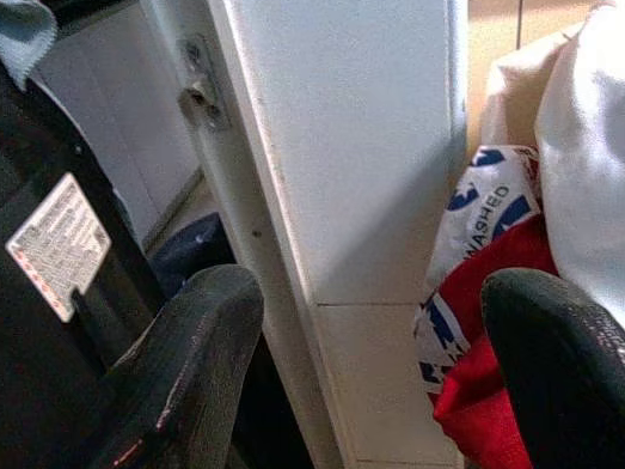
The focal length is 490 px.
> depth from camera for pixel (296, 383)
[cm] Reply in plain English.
Seen from the camera, pixel (296, 383) lies at a depth of 50.7 cm.
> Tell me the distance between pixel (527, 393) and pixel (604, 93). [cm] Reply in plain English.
As the crow flies, pixel (527, 393) to pixel (604, 93) is 18.8 cm.
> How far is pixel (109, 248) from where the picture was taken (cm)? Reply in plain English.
In this image, the depth of pixel (109, 248) is roughly 28.7 cm.
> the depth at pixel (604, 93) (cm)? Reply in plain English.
In camera coordinates, pixel (604, 93) has a depth of 21.6 cm.
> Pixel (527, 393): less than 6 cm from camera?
no
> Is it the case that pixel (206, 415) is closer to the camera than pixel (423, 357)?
yes
